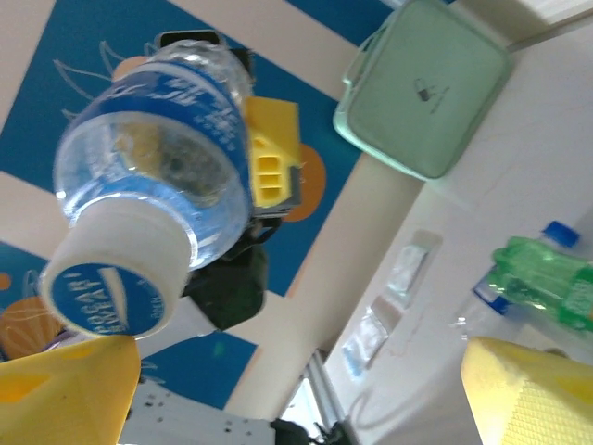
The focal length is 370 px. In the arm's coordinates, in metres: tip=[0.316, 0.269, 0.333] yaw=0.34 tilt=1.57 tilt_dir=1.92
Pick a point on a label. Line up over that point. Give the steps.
Label: pixel (104, 298)
Going straight down, the gripper lands at: (299, 352)
Offset right in the image ≈ -0.004 m
Offset up in the image ≈ -0.005 m (measured in the arm's xy plane; from this camera angle, the point appears above the landing spot)
Image right, in the arm's axes = (cos(yaw), sin(yaw)) = (cos(0.34), sin(0.34)) = (0.943, 0.333)
Image up, in the arm's axes = (-sin(yaw), cos(yaw)) = (-0.333, 0.943)
Move = offset right · image right + offset up · image up = -0.004 · (0.943, 0.333) + (-0.005) · (-0.333, 0.943) = (-0.002, -0.006) m
Goal = tip + move = (0.316, 0.269) + (-0.002, -0.006) = (0.314, 0.263) m
Length of the move = √((-0.002)² + (-0.006)²) = 0.006 m
Lined up before the move (within 0.02 m)? 0.006 < 0.02, so yes
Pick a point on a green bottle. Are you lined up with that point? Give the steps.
Green bottle: pixel (536, 275)
Going straight down, the gripper lands at: (299, 352)
Offset right in the image ≈ 0.010 m
Offset up in the image ≈ 0.193 m
Image right, in the arm's axes = (cos(yaw), sin(yaw)) = (cos(0.34), sin(0.34)) = (0.943, 0.333)
Image up, in the arm's axes = (-sin(yaw), cos(yaw)) = (-0.333, 0.943)
Move = offset right · image right + offset up · image up = 0.010 · (0.943, 0.333) + 0.193 · (-0.333, 0.943) = (-0.055, 0.185) m
Goal = tip + move = (0.316, 0.269) + (-0.055, 0.185) = (0.261, 0.454) m
Length of the move = √((-0.055)² + 0.185²) = 0.193 m
Lined up (within 0.02 m)? 0.193 ≥ 0.02, so no
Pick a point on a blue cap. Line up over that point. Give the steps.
Blue cap: pixel (559, 232)
Going straight down, the gripper lands at: (299, 352)
Offset right in the image ≈ 0.046 m
Offset up in the image ≈ 0.257 m
Image right, in the arm's axes = (cos(yaw), sin(yaw)) = (cos(0.34), sin(0.34)) = (0.943, 0.333)
Image up, in the arm's axes = (-sin(yaw), cos(yaw)) = (-0.333, 0.943)
Move = offset right · image right + offset up · image up = 0.046 · (0.943, 0.333) + 0.257 · (-0.333, 0.943) = (-0.042, 0.258) m
Goal = tip + move = (0.316, 0.269) + (-0.042, 0.258) = (0.274, 0.527) m
Length of the move = √((-0.042)² + 0.258²) = 0.261 m
Lined up before the move (within 0.02 m)? 0.261 ≥ 0.02, so no
